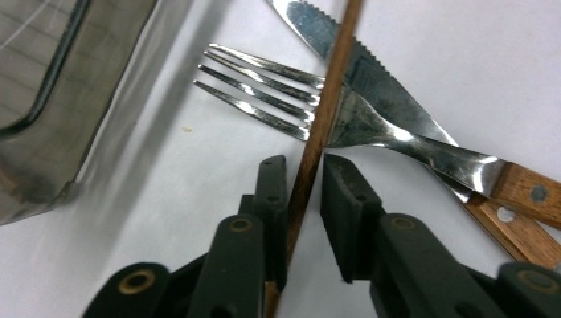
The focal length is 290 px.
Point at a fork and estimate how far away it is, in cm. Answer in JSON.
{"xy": [498, 178], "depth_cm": 9.1}
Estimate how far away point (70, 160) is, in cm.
10.1
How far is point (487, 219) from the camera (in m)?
0.102
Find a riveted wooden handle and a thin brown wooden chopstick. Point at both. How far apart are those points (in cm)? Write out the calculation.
Riveted wooden handle: at (527, 191), depth ≈ 8.9 cm
Thin brown wooden chopstick: at (330, 96), depth ≈ 10.5 cm
Difference across the image ≈ 6.8 cm
Depth difference = 10.5 − 8.9 = 1.6 cm
Straight-line distance = √(difference across the image² + depth difference²) = √(6.8² + 1.6²) = 7.0 cm
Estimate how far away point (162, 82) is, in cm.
10.8
